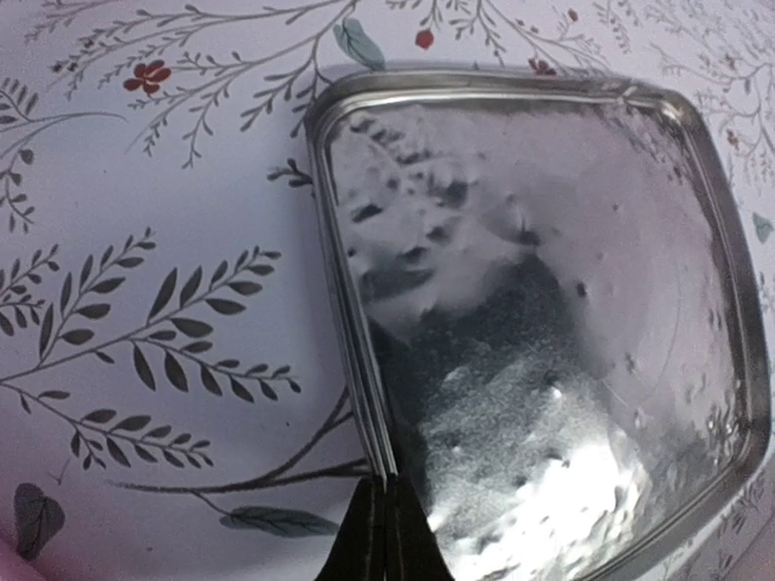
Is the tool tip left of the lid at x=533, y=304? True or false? True
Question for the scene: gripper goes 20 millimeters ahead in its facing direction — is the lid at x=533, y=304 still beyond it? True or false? True
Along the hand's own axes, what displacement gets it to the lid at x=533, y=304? Right: 44 millimeters / up: 31 millimeters / forward: 41 millimeters
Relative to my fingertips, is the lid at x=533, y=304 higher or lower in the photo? Higher
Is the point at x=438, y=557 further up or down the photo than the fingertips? Down
